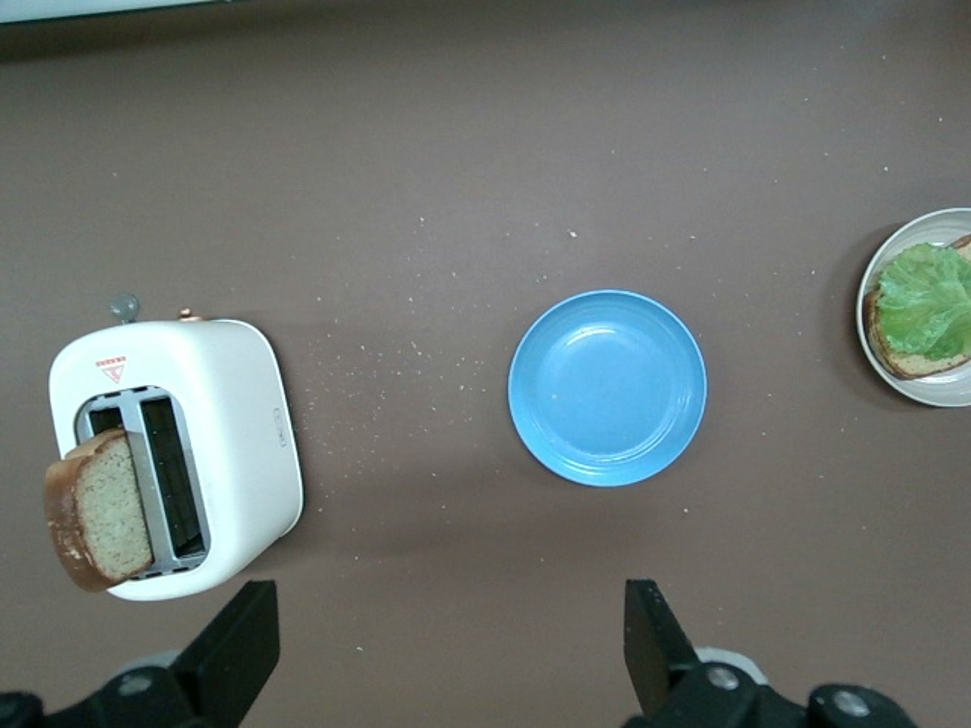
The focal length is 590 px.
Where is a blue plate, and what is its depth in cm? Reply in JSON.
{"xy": [606, 389], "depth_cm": 60.3}
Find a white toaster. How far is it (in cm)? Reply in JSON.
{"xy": [237, 431], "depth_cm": 48.5}
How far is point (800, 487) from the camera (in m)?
0.62
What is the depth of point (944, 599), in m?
0.62
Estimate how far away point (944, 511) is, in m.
0.62
